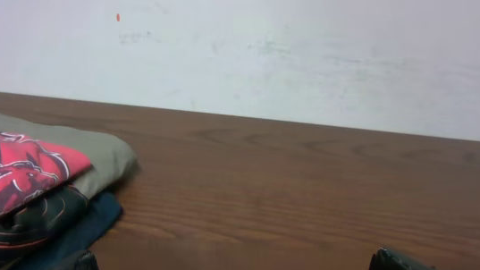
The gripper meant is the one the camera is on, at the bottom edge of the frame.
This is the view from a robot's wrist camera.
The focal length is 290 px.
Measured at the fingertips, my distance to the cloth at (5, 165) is 8.6 in.
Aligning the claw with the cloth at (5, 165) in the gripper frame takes 6.9 in left and 1.1 in down.
